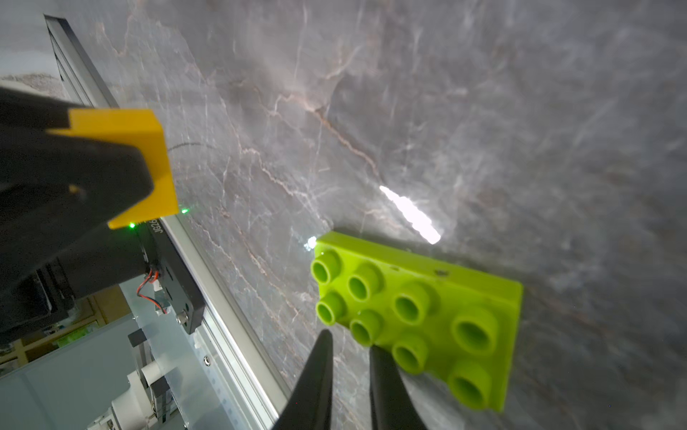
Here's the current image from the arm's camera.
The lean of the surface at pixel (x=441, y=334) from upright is 87 deg.
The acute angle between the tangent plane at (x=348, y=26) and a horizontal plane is 0 deg.
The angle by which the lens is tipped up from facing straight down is 43 deg.
